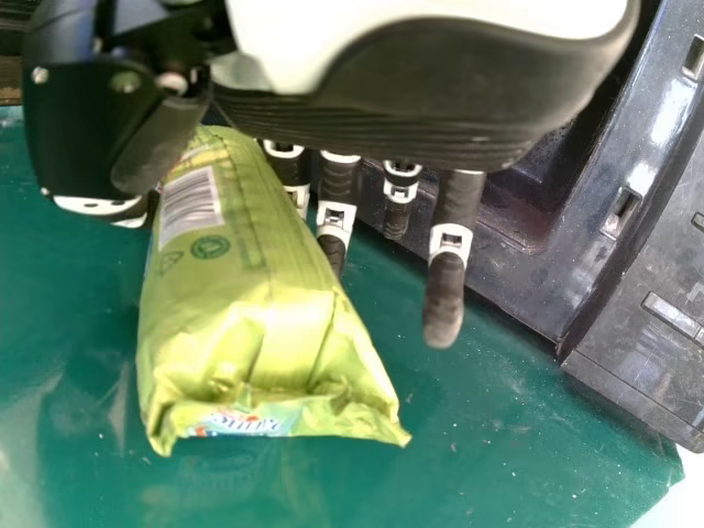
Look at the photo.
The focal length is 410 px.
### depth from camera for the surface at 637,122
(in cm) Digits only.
17.3

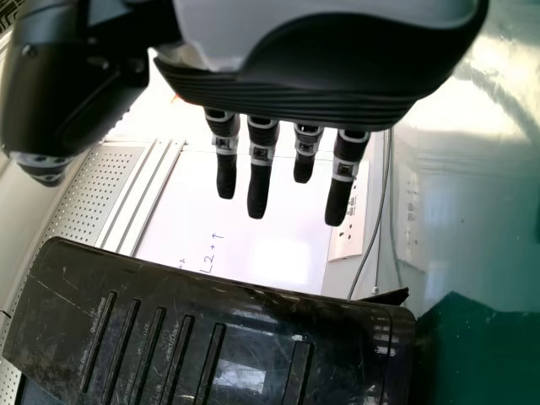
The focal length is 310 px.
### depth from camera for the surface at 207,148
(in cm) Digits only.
57.3

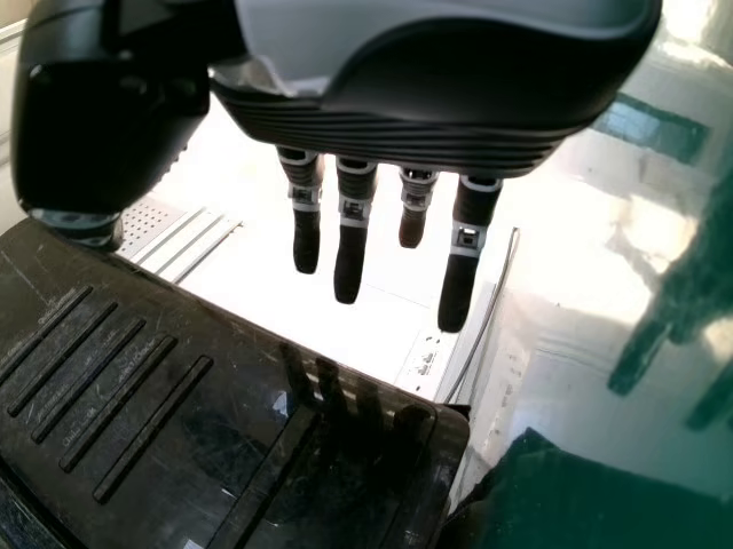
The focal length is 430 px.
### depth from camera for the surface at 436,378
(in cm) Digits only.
56.3

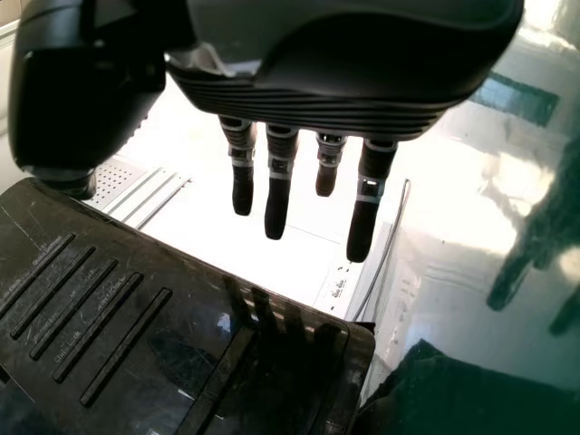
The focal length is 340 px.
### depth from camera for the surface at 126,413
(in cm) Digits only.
10.0

